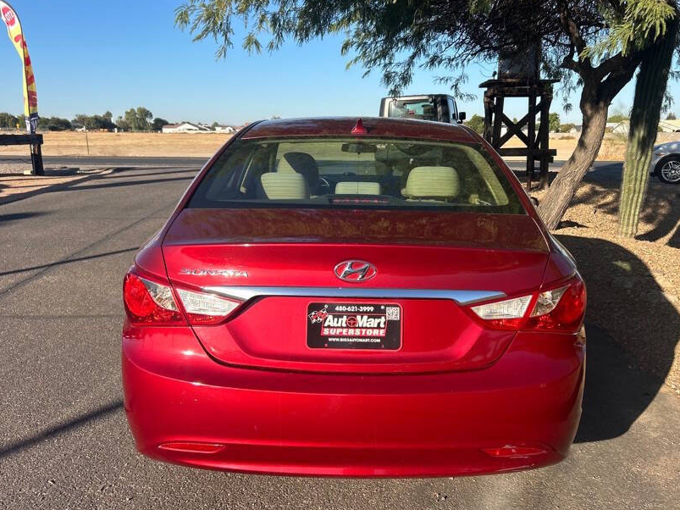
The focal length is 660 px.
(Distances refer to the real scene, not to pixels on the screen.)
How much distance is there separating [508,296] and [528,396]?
38 centimetres

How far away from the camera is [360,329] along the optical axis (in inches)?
97.3

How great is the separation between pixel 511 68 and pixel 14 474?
10.6 metres

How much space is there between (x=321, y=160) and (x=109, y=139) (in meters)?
54.2

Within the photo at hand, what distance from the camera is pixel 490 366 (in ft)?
8.07

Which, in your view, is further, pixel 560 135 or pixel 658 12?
pixel 560 135

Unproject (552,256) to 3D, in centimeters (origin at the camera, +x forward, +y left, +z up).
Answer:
(262, -86, -1)

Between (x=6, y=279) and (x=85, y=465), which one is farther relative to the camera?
(x=6, y=279)

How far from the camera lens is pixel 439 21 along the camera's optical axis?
9.19 metres

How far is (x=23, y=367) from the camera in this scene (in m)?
4.55

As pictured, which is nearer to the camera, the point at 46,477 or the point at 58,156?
the point at 46,477

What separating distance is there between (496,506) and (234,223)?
172 cm

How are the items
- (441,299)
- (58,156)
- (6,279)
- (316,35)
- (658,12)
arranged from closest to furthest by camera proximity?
(441,299) < (658,12) < (6,279) < (316,35) < (58,156)

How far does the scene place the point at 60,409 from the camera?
3885mm

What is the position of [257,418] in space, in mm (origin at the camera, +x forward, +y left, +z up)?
(2446, 307, -605)

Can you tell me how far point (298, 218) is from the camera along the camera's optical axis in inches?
112

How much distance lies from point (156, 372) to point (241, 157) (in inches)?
60.5

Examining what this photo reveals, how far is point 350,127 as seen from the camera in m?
3.84

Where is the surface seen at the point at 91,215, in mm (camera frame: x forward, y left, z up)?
(11836, 4394, 696)

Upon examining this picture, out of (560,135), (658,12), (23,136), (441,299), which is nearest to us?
(441,299)

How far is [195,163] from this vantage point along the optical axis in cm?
3175

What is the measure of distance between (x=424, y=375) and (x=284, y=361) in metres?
0.53

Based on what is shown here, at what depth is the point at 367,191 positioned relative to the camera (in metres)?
3.55
